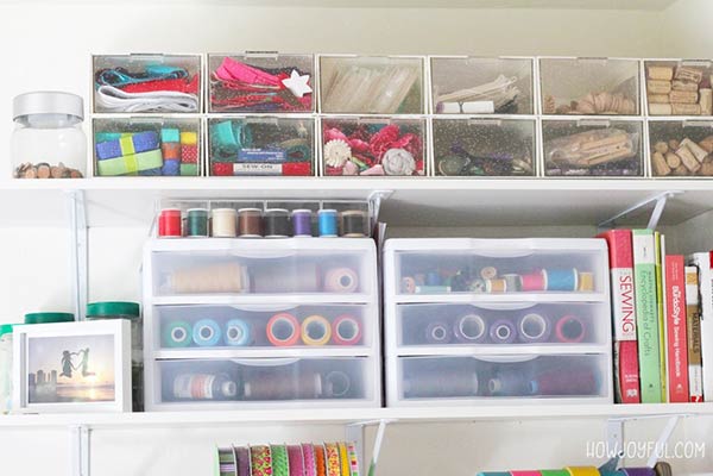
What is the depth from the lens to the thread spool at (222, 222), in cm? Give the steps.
Opposite edges: (224, 207), (224, 237)
Real span parallel to the image plane: about 4.6 cm
Span in pixels = 237 - 207 = 30 px
Focal length: about 1150 px
Distance = focal length * real span / span in pixels = 1150 * 4.6 / 30 = 176.3 cm
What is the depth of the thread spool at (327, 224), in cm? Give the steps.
Opposite edges: (327, 209), (327, 237)
Real span parallel to the image plane: about 4.4 cm
Span in pixels = 237 - 209 = 28 px
Distance = focal length * real span / span in pixels = 1150 * 4.4 / 28 = 180.7 cm
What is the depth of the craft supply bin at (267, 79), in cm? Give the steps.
Opposite edges: (207, 83), (314, 83)
Real span parallel to the image plane: about 16.5 cm
Span in pixels = 314 - 207 = 107 px
Distance = focal length * real span / span in pixels = 1150 * 16.5 / 107 = 177.3 cm
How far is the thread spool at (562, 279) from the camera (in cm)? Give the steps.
Opposite edges: (544, 280), (577, 279)
Real span parallel to the image plane: about 5.1 cm
Span in pixels = sqrt((577 - 544)^2 + (280 - 279)^2) = 33 px
Distance = focal length * real span / span in pixels = 1150 * 5.1 / 33 = 177.7 cm
